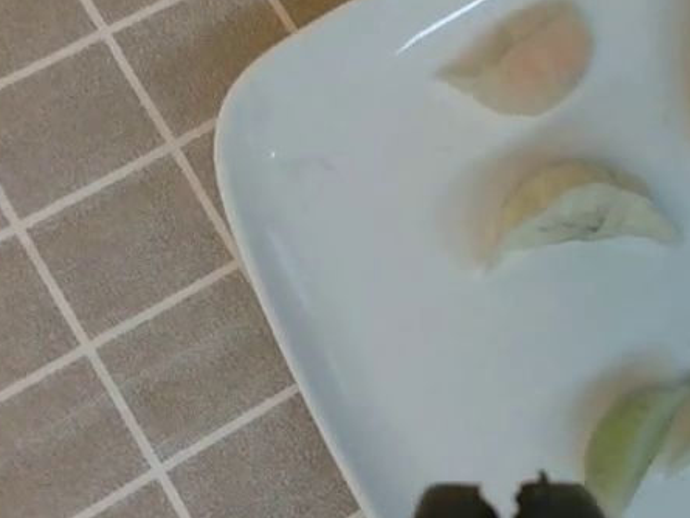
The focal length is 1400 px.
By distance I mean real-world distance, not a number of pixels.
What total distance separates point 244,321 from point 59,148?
7.2cm

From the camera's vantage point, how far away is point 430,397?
395 mm

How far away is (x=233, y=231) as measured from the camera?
14.96 inches

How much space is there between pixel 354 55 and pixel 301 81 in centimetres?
1.8

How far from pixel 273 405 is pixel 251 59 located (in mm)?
103

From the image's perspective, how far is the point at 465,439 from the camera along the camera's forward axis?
0.394 meters

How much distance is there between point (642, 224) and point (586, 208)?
0.070 ft

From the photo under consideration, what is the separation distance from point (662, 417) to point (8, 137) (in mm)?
202

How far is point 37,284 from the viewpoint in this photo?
0.399 meters

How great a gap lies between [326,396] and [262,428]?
24mm

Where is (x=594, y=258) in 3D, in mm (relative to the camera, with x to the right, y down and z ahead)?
(74, 0, 408)

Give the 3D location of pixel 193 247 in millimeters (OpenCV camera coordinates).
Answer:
(-43, -3, 405)

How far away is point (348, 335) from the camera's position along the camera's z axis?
39.7 centimetres

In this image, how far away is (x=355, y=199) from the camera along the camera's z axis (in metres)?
0.405

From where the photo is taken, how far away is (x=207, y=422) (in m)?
0.394

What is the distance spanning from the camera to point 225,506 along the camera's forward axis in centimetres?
39.0

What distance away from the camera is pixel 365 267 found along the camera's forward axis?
0.401 meters

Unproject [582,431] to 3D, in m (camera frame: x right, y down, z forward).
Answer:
(0.068, 0.050, 0.397)
